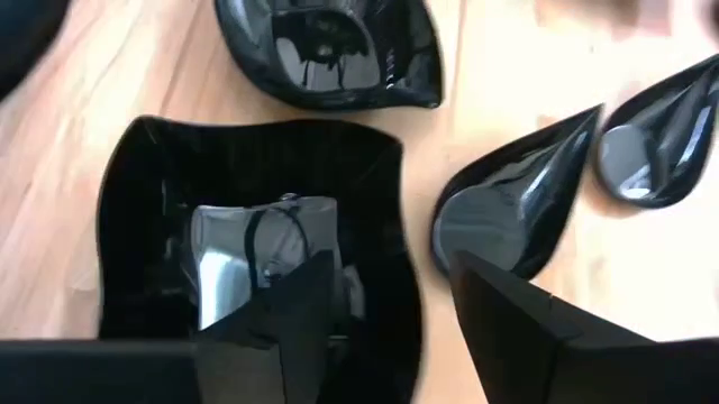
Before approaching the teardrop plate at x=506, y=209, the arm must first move 4.9 cm to the right and 0.3 cm up.
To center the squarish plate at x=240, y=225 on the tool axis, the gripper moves 5.1 cm to the left and 0.7 cm up.
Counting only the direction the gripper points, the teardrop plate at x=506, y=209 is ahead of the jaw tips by 4.3 cm.
